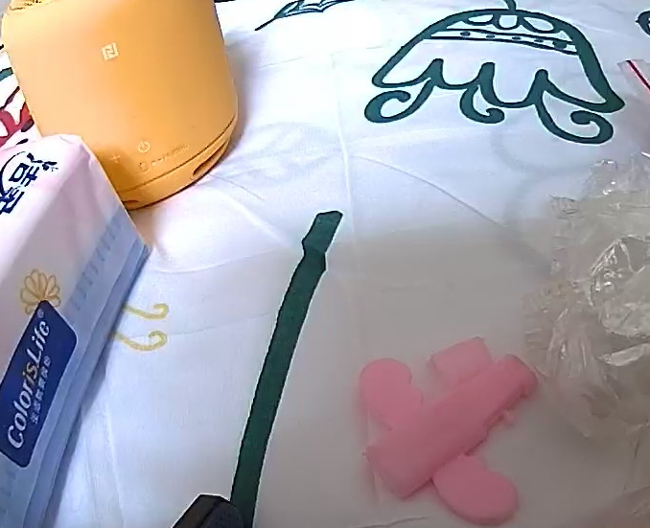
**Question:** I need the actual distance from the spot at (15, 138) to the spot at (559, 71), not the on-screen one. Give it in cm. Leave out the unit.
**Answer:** 26.5

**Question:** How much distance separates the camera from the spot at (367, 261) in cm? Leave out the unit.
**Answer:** 15.7

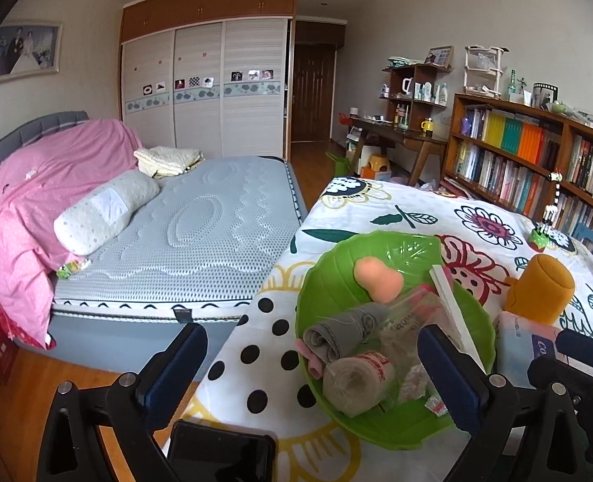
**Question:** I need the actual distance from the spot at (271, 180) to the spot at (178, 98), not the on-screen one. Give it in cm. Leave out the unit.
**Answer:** 224.4

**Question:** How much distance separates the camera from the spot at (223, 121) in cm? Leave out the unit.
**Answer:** 290.4

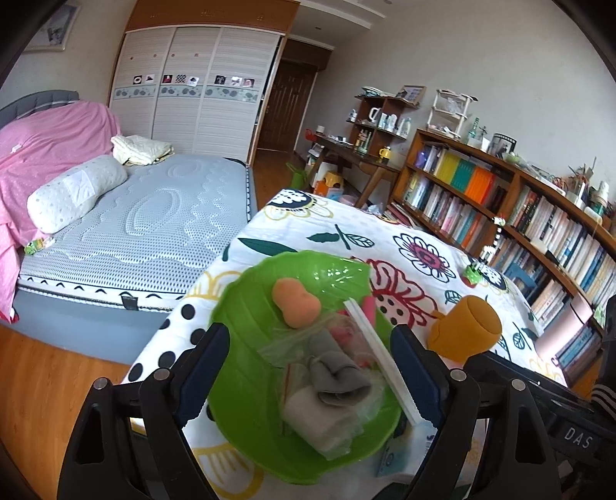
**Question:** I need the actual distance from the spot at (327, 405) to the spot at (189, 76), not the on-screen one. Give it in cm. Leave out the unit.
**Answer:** 346.5

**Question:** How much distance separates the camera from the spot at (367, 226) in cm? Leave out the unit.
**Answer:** 49.6

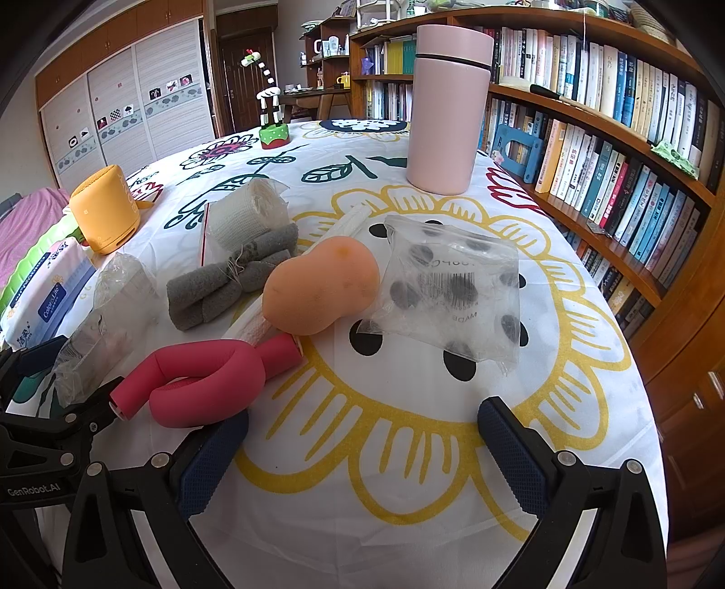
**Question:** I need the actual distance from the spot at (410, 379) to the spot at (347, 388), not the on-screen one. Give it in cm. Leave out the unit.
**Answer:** 2.8

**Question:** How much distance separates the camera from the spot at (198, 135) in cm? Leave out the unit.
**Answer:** 223.3

